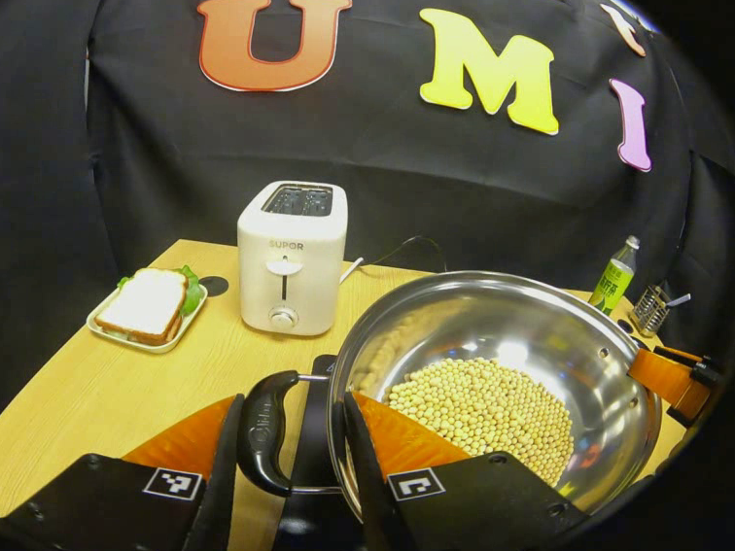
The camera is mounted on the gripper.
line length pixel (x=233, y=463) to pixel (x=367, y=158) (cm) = 62.5
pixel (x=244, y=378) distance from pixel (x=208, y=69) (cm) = 64.7
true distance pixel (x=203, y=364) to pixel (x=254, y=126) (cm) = 50.9
